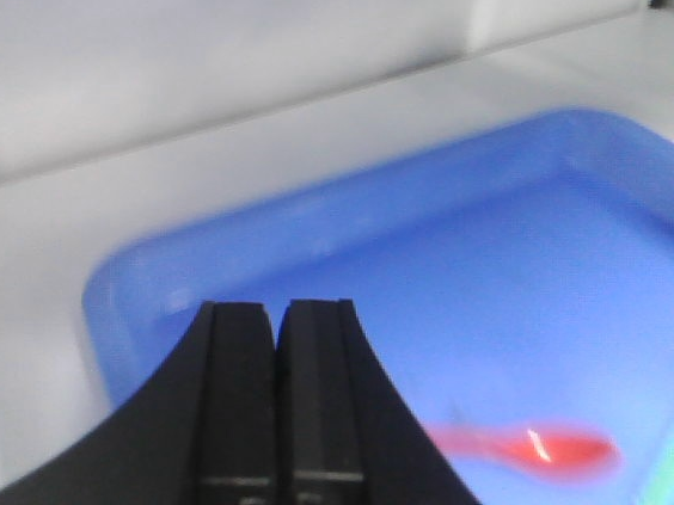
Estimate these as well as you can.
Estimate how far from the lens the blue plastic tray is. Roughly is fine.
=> 30 cm
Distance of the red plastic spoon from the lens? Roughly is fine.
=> 22 cm
